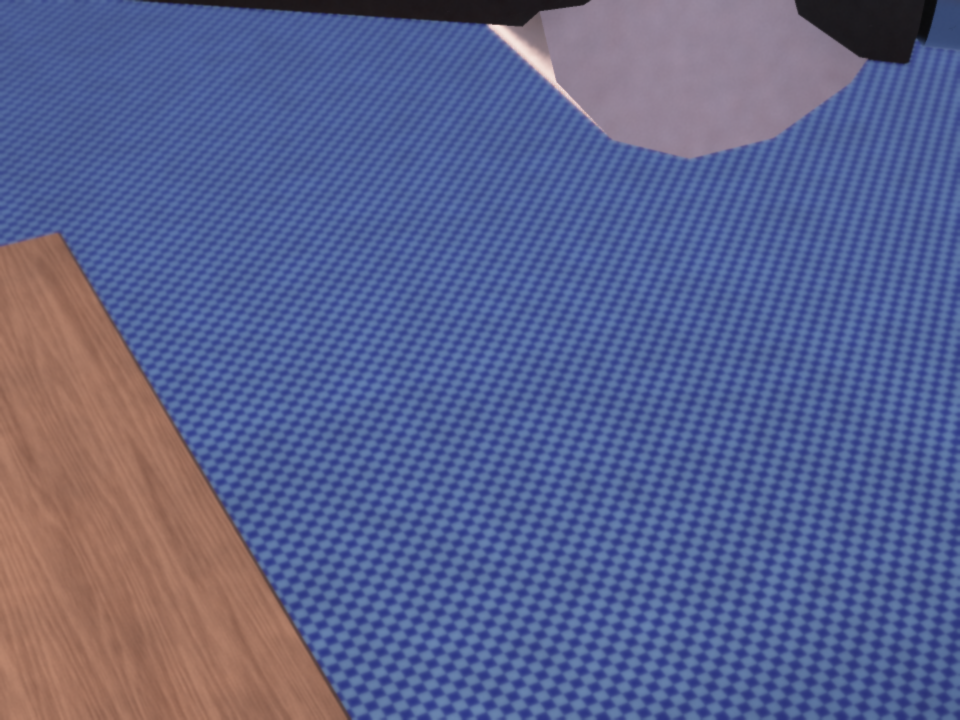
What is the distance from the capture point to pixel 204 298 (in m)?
2.537

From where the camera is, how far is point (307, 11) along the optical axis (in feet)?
1.043

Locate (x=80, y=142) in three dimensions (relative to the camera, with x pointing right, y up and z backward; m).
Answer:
(-0.645, 0.351, -2.923)

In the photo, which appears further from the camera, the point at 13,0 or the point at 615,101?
the point at 13,0

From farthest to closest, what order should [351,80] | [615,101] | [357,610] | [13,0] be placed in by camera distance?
[13,0]
[351,80]
[357,610]
[615,101]

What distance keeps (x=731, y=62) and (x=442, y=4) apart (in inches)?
3.35

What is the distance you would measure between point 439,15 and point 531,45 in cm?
3.9

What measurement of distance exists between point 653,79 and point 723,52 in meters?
0.017

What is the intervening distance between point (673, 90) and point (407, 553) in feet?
5.645

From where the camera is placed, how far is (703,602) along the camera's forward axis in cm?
201.2

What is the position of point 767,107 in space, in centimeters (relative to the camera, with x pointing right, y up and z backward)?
(6.5, 5.7, -40.7)

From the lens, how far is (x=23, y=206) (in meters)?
2.756

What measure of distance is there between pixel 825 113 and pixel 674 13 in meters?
2.661

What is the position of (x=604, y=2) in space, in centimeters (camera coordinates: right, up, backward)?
(2.6, 7.4, -37.4)

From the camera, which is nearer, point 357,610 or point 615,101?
point 615,101

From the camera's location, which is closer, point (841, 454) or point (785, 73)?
point (785, 73)

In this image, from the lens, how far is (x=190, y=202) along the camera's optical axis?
2.759 m

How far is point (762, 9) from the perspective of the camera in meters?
0.392

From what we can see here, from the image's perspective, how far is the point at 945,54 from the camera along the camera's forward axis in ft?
10.325

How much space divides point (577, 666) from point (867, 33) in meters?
1.584

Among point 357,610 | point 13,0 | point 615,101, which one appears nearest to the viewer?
point 615,101

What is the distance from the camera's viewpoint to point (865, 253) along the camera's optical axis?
8.569 feet

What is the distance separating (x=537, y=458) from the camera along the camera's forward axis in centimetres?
222.9
